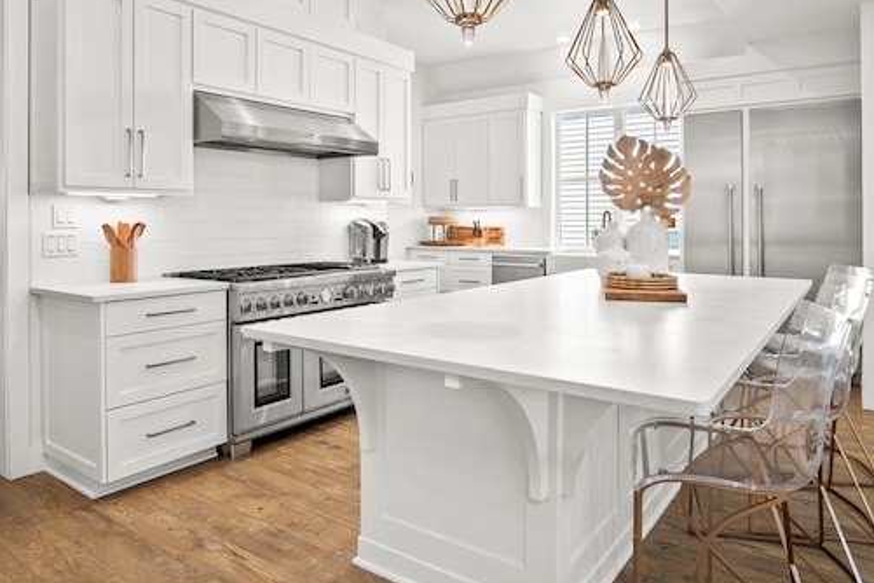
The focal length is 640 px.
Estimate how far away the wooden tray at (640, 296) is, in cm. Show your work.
Edges: (604, 295), (687, 295)
True span ≈ 33.1 cm
Span in the image = 687 - 604 = 83 px
Distance = focal length · true span / span in the image = 640 · 33.1 / 83 = 255.2 cm
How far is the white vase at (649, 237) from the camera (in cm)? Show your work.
Edges: (647, 209), (647, 268)
True span ≈ 25.8 cm
Span in the image = 268 - 209 = 59 px
Distance = focal length · true span / span in the image = 640 · 25.8 / 59 = 279.9 cm
